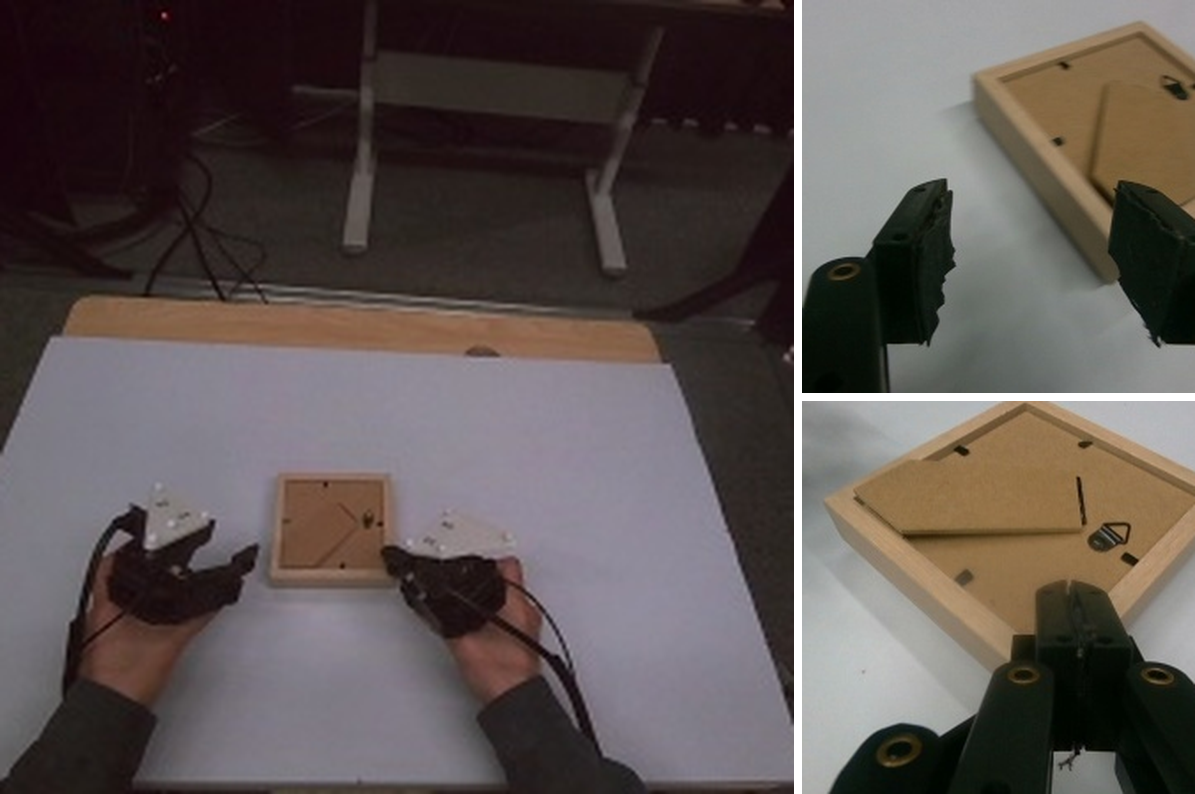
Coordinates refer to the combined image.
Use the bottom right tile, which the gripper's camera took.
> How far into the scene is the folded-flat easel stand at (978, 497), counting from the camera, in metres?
0.154 m
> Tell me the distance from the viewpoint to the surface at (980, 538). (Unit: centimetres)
14.7 cm
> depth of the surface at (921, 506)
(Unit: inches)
5.9 in
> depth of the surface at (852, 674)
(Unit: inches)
5.8 in
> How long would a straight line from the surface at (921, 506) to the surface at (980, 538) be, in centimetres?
2.6 cm
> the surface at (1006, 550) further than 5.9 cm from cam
yes
